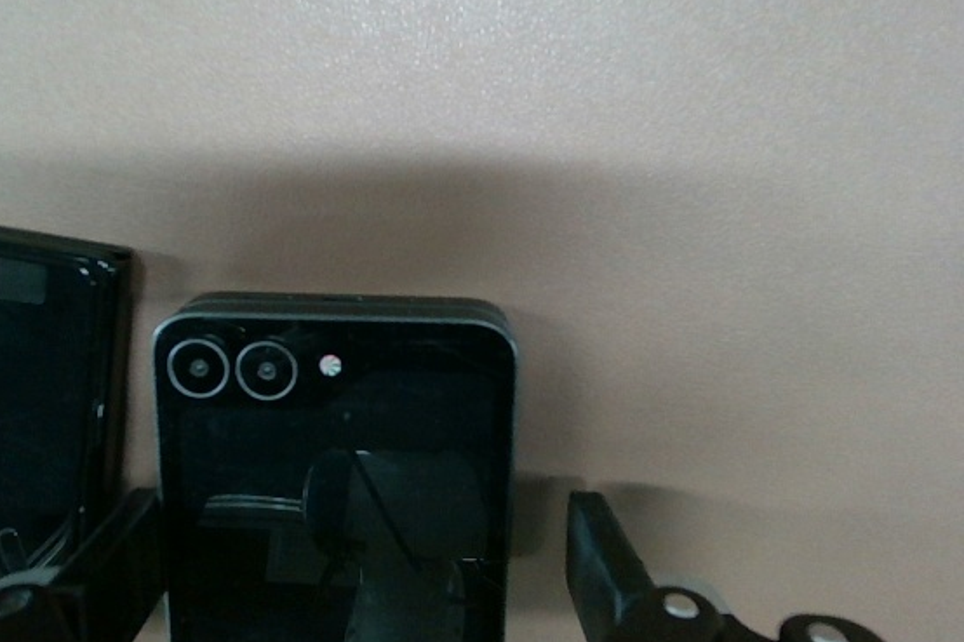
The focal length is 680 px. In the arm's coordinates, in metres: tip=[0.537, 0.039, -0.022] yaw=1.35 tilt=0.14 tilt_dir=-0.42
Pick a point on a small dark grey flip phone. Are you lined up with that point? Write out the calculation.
Small dark grey flip phone: pixel (338, 488)
Spot straight below the gripper: (370, 506)
Gap right in the picture ≈ -0.003 m
Gap up in the picture ≈ 0.025 m
Picture right, in the arm's axes = (cos(yaw), sin(yaw)) = (cos(1.35), sin(1.35)) = (0.219, 0.976)
Picture up, in the arm's axes = (-sin(yaw), cos(yaw)) = (-0.976, 0.219)
Move = gap right × picture right + gap up × picture up = -0.003 × (0.219, 0.976) + 0.025 × (-0.976, 0.219) = (-0.025, 0.003) m
New position = tip + move = (0.537, 0.039) + (-0.025, 0.003) = (0.512, 0.042) m
Length of the move = √((-0.025)² + 0.003²) = 0.025 m
Lined up (within 0.02 m)? 0.025 ≥ 0.02, so no
